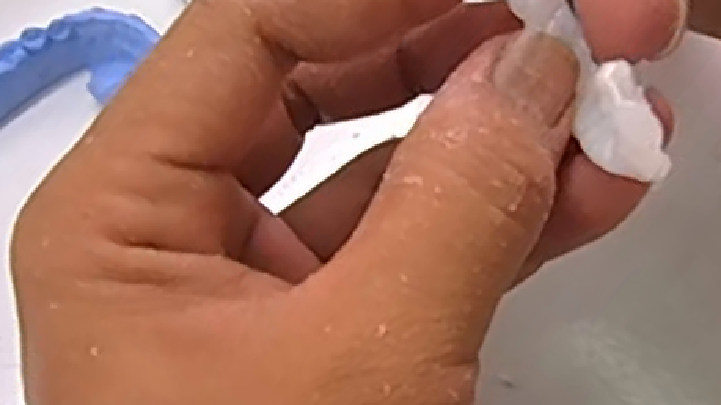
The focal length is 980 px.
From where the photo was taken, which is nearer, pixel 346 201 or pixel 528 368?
pixel 346 201

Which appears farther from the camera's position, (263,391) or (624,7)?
(624,7)

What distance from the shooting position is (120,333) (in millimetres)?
140

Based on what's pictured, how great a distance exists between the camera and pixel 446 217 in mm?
140

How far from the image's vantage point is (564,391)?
0.23 m

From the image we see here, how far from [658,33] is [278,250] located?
0.08 m

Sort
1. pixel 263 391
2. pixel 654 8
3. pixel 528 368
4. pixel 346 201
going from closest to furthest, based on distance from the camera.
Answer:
pixel 263 391 < pixel 654 8 < pixel 346 201 < pixel 528 368

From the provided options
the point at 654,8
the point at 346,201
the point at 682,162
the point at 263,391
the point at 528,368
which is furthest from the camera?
the point at 682,162

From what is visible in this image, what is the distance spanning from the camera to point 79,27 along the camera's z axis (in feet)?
0.85

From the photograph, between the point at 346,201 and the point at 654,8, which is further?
the point at 346,201

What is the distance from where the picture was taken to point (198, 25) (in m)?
0.15

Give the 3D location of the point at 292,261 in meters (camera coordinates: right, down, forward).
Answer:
(-0.012, 0.011, 0.181)

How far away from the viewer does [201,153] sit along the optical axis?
0.15 meters

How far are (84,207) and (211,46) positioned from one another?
32mm

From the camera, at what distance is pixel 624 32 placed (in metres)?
0.15

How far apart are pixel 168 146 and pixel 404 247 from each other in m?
0.04

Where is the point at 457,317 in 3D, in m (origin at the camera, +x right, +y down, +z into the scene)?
(0.013, 0.016, 0.138)

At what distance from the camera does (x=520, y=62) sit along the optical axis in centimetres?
16.1

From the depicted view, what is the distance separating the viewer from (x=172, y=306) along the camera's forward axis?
146 millimetres

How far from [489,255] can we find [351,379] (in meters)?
0.03

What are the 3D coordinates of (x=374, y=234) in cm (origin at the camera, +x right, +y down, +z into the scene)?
(0.2, 0.4, 14.1)

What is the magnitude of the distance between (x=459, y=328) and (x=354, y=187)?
0.193 feet
